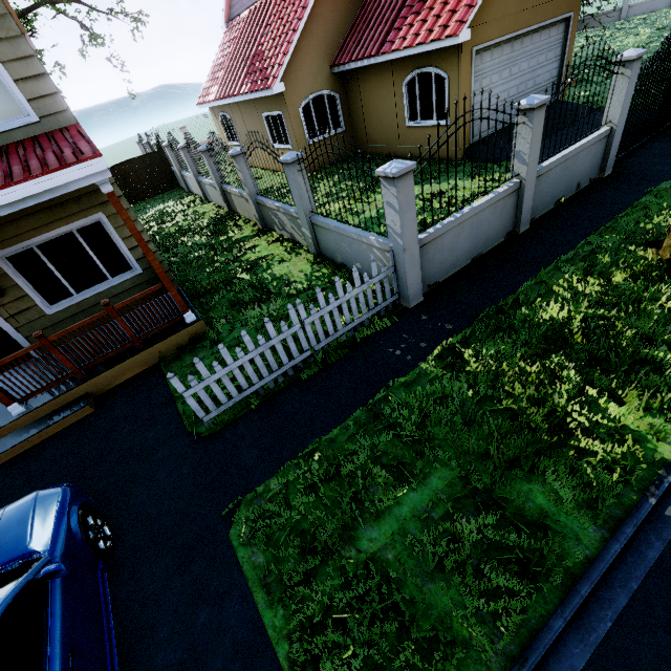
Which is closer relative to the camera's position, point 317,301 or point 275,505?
point 275,505

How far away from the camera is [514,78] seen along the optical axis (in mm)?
11406

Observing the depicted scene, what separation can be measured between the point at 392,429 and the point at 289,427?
148cm

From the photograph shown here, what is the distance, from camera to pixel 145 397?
598 cm

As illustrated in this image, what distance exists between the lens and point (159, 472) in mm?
4797

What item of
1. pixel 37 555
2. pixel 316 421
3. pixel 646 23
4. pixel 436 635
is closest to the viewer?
pixel 436 635

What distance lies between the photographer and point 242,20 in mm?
16969

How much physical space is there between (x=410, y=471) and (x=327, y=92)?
15293 millimetres

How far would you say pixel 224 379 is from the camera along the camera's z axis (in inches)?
196

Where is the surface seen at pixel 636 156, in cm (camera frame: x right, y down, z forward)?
(800, -475, 891)

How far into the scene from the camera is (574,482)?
356 cm

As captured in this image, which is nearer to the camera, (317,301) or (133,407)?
(133,407)

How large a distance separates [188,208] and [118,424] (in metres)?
12.6

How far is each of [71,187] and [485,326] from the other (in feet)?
21.8

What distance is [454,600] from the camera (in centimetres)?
309

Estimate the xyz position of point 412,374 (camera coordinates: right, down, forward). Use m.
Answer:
(1.17, 0.60, 5.09)

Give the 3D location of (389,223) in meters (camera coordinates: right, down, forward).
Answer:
(0.88, -1.82, 5.47)

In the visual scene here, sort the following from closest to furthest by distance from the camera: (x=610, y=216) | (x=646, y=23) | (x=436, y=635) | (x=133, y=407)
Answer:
(x=436, y=635) < (x=133, y=407) < (x=610, y=216) < (x=646, y=23)

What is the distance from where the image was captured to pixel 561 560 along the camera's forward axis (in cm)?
314

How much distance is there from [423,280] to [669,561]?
476 cm

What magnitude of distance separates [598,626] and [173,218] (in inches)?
662

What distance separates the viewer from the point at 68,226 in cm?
657

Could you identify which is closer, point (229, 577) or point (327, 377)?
point (229, 577)
